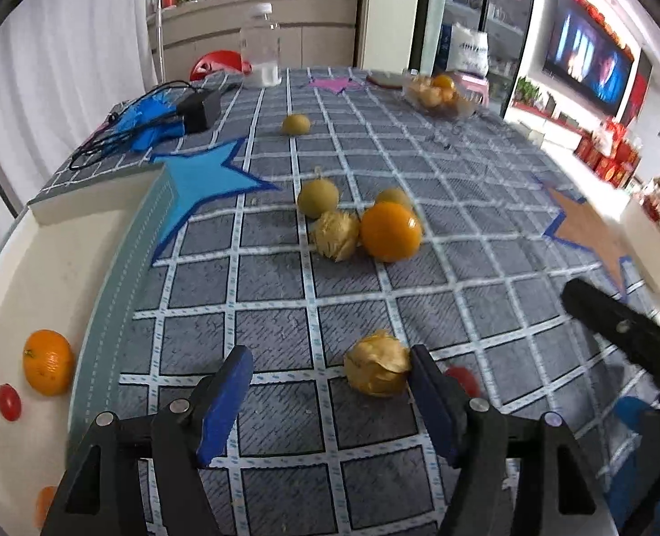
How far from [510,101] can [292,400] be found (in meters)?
2.58

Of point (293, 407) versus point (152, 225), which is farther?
point (152, 225)

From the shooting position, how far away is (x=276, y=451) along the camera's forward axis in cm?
9.8

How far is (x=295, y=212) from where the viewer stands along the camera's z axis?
0.19 m

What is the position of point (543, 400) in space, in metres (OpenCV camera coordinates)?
(0.122, 0.074, 0.110)

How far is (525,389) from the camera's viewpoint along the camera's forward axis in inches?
4.53

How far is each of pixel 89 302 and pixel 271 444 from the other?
14.7cm

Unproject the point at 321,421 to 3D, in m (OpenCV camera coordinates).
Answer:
(-0.004, 0.067, 0.108)

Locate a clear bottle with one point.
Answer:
(262, 46)

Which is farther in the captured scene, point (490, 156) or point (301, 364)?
point (490, 156)

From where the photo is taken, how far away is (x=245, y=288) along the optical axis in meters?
0.15

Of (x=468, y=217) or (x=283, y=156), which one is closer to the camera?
(x=468, y=217)

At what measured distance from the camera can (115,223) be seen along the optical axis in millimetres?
176

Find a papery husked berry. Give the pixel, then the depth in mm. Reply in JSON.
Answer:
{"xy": [377, 363], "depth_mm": 103}

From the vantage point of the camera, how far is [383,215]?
5.84 inches

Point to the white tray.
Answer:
(64, 260)

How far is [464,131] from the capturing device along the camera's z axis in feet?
1.05

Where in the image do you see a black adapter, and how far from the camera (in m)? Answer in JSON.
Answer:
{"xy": [198, 107], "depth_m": 0.253}

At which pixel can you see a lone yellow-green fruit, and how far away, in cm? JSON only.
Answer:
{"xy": [296, 125], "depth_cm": 25.2}

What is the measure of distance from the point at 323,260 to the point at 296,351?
0.06 metres

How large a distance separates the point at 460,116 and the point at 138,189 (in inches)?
16.21

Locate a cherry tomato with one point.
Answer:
[464,378]

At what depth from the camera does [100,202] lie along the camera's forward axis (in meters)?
0.18
